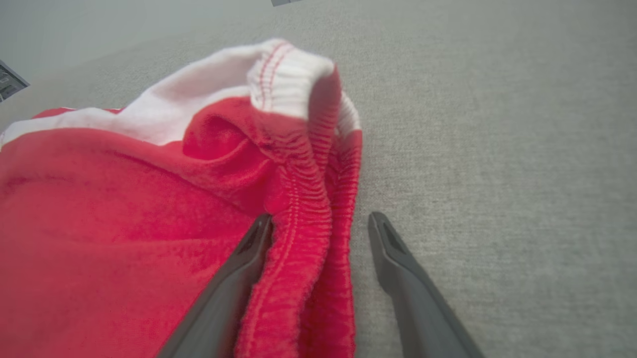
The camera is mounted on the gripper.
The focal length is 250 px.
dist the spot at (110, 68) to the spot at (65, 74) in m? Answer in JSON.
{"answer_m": 0.11}
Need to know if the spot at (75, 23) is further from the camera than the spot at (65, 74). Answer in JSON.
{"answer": true}
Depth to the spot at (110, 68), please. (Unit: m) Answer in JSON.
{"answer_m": 0.28}
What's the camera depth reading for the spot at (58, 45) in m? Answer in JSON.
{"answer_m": 0.68}
